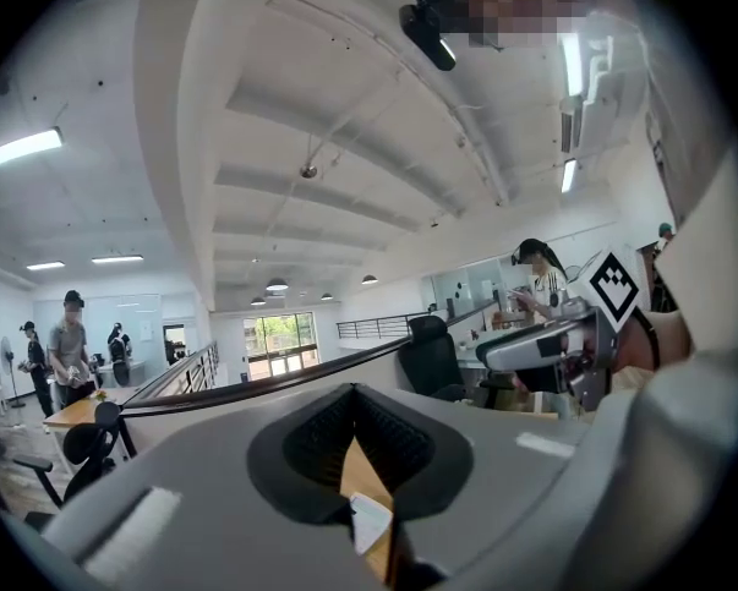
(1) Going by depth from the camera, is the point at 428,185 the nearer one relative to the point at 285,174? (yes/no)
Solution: No
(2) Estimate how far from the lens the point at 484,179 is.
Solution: About 9.9ft
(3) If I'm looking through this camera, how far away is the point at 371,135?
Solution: About 7.3ft
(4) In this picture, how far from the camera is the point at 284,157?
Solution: About 7.7ft
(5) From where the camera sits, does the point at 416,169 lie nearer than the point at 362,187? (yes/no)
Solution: Yes
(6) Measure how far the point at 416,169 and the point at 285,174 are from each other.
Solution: About 7.9ft
